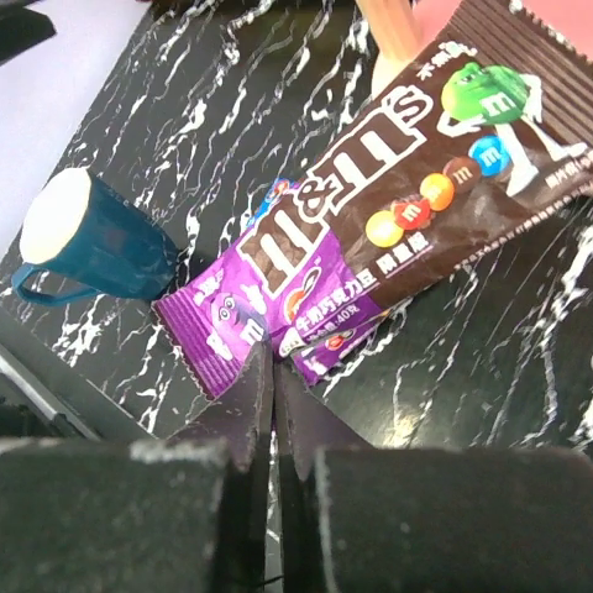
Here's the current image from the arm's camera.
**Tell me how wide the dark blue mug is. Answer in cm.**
About 11.2 centimeters.

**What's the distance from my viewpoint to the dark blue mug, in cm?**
About 35.0 centimeters.

